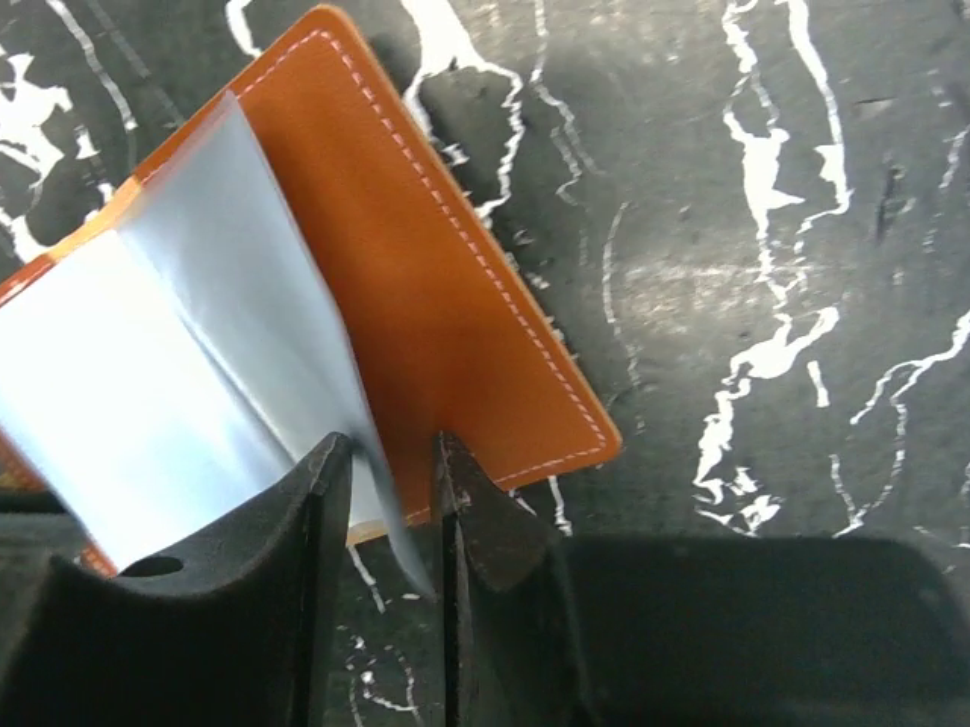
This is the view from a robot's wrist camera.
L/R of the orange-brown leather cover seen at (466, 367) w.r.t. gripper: Right.
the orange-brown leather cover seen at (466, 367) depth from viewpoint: 0.149 meters.
